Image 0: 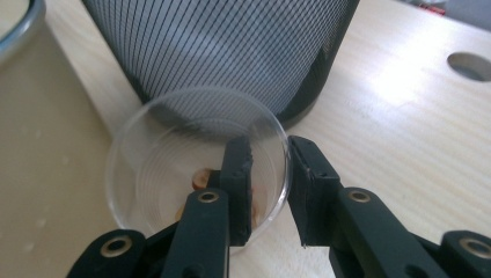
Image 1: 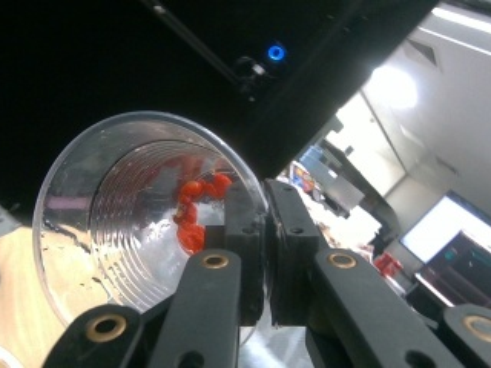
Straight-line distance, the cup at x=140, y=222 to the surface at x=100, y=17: 1112 millimetres.
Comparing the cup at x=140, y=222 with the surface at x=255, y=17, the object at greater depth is the surface at x=255, y=17.
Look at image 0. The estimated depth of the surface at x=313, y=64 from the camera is 183 millimetres.
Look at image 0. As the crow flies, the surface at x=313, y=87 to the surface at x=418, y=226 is 128 millimetres.
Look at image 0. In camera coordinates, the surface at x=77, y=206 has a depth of 127 millimetres.
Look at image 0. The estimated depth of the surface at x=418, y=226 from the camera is 174 millimetres.
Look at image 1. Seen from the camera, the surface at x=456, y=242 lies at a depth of 1550 millimetres.
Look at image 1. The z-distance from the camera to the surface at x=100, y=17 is 1036 millimetres.
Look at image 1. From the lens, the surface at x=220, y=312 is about 56 millimetres away.
